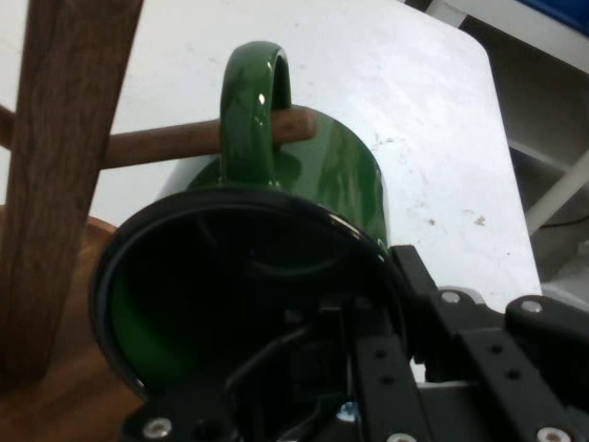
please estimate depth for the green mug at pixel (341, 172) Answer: Approximately 7.0 in.
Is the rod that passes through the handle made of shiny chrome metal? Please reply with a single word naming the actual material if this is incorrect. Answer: Wood
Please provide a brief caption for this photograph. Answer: Robot gripper holding a mug near a wooden rack
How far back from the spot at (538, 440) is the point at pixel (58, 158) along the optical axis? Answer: 2.8 in behind.
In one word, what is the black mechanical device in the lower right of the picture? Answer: Gripper
